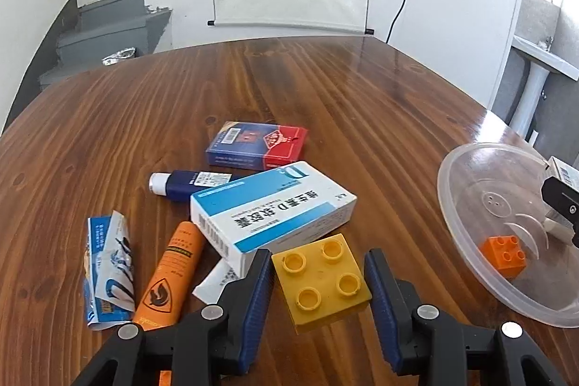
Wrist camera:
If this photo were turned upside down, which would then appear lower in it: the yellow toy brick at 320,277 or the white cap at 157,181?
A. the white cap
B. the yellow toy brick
A
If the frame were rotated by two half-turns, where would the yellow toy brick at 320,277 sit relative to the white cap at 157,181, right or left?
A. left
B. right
B
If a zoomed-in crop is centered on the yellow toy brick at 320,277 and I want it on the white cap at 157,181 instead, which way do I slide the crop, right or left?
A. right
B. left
B
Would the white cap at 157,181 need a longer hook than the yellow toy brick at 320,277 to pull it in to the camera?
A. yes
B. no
A
